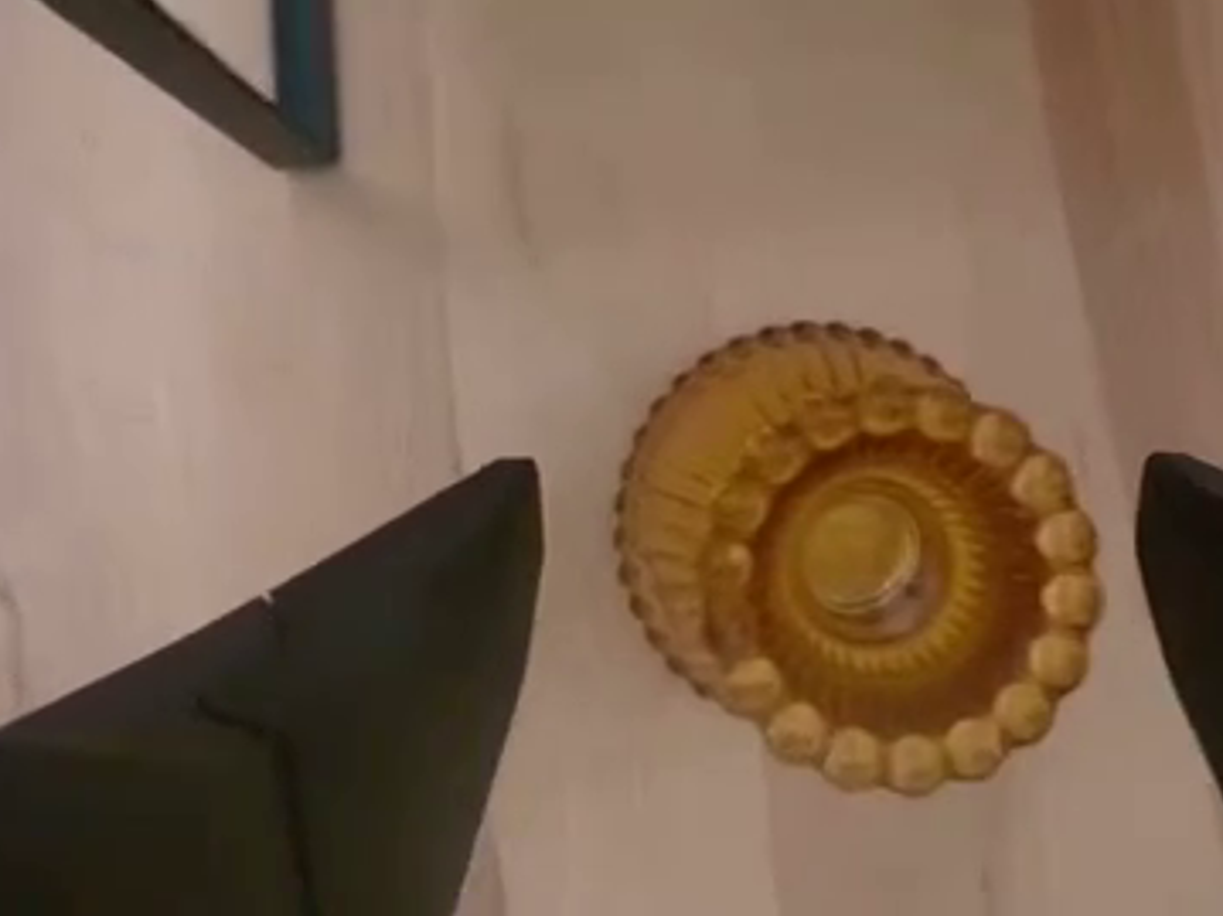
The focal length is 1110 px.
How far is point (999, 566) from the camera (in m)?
0.104
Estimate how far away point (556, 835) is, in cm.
18.5
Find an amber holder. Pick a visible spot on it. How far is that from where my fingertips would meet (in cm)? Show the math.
Where the fingertips would meet: pixel (850, 501), depth ≈ 10.9 cm
Amber holder: pixel (856, 529), depth ≈ 10.6 cm
Ahead = object depth − fingertip depth = 10.6 − 10.9 = -0.3 cm
Right of the fingertips ≈ 0.0 cm
Down from the fingertips ≈ 0.2 cm
Straight-line distance = √(ahead² + right² + down²) = √((-0.3)² + 0.0² + 0.2²) = 0.4 cm
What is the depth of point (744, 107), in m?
0.203
